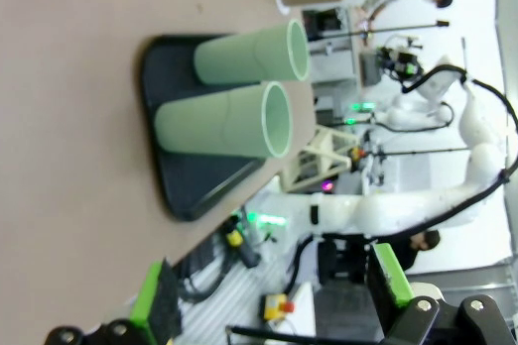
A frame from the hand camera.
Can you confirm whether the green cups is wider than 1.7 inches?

yes

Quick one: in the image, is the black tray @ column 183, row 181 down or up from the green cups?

down

